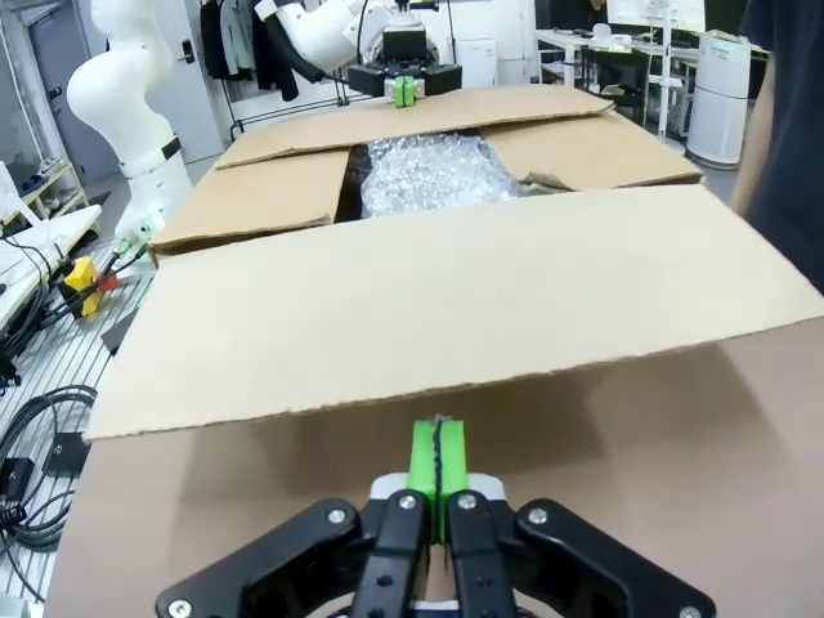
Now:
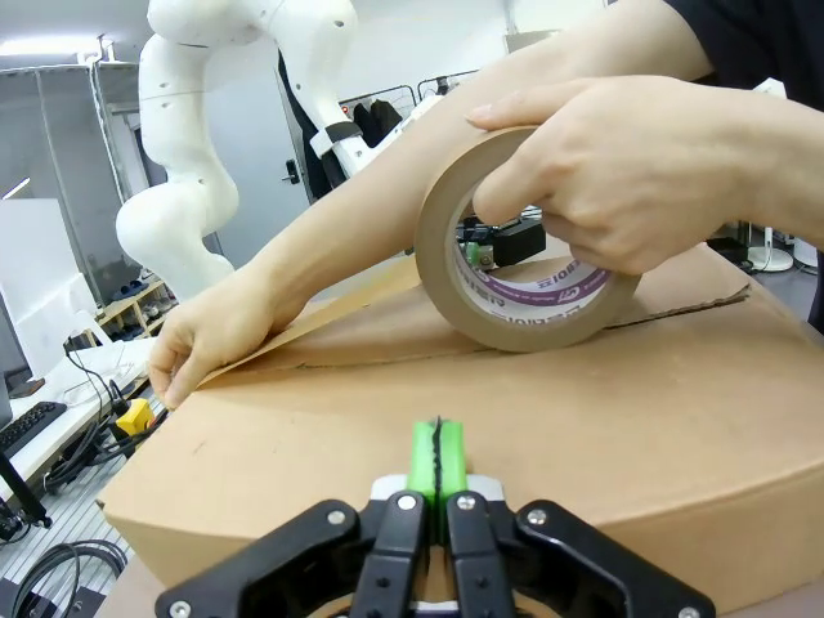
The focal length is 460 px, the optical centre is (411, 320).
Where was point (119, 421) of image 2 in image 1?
[67, 279]
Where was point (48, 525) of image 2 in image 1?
[18, 383]
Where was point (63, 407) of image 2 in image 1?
[3, 286]
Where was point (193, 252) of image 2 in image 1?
[139, 112]
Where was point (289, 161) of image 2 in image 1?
[185, 41]
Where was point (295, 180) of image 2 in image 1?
[190, 60]
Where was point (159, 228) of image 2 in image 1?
[111, 88]
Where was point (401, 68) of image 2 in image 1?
out of view
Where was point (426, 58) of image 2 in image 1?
out of view
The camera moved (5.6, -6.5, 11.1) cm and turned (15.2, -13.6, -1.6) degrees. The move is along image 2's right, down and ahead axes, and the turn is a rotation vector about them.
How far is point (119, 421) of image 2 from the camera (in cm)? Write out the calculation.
Match in image 1: (67, 279)
Lens distortion: too large to triangulate
Depth ≈ 63.2 cm
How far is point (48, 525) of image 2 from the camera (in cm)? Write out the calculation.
Match in image 1: (18, 383)
Lens distortion: too large to triangulate
Depth ≈ 41.7 cm
